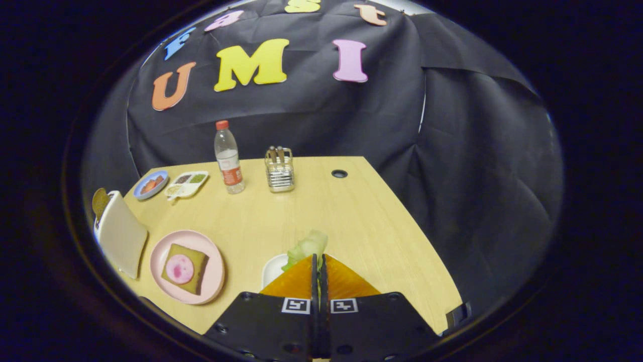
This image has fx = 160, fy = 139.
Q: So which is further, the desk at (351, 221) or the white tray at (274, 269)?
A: The desk
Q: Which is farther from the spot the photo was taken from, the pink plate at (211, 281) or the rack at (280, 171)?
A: The rack
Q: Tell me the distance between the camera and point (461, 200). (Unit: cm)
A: 49.0 centimeters
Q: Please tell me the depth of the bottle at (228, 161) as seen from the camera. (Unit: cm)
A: 36.6 centimeters
